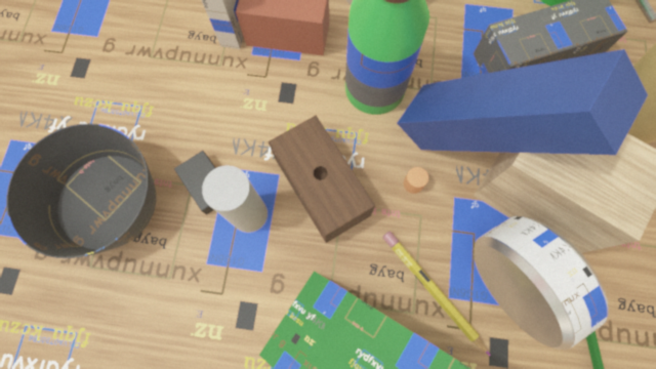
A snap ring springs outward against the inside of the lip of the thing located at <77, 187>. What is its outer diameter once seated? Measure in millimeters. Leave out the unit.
98

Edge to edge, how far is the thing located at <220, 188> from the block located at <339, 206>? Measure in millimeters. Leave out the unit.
26

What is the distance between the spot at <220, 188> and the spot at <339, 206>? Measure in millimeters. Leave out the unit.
86

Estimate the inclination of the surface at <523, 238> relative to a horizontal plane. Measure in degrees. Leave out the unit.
44

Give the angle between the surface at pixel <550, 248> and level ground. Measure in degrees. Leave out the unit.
23

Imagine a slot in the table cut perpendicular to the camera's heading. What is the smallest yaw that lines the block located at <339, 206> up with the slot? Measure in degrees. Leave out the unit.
59

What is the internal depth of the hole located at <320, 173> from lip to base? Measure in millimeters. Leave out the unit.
13

